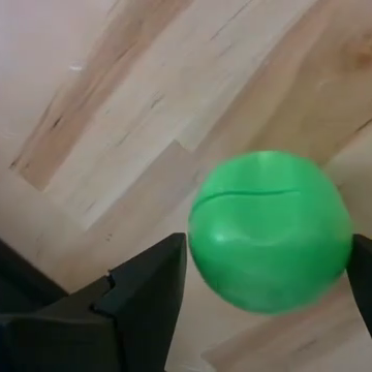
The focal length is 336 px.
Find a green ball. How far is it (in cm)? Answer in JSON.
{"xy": [269, 229], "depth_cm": 8.7}
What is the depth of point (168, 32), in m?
0.11
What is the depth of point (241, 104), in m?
0.12
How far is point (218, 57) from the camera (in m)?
0.11
